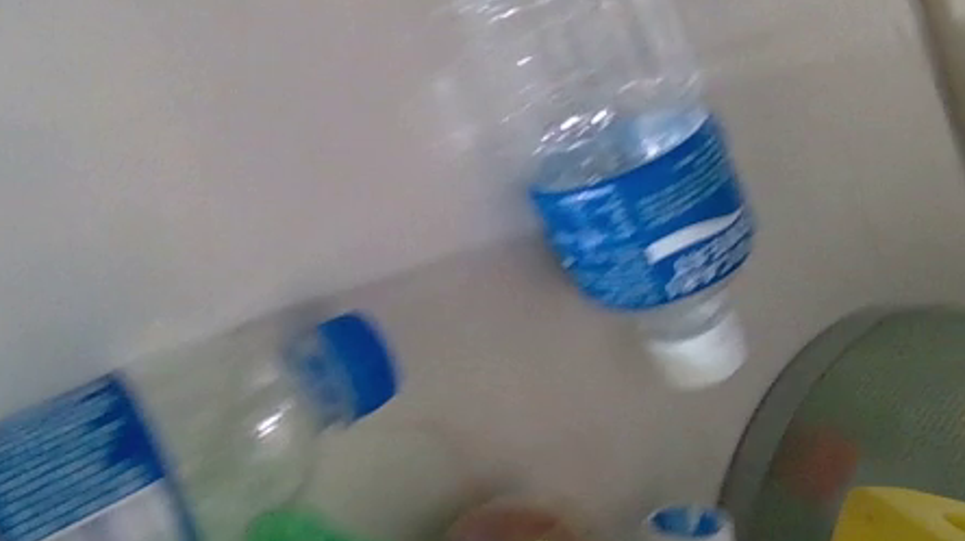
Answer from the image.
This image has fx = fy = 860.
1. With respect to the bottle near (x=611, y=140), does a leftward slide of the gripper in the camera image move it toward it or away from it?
Away from it.
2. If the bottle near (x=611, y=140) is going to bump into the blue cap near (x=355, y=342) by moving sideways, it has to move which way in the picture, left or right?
Left.
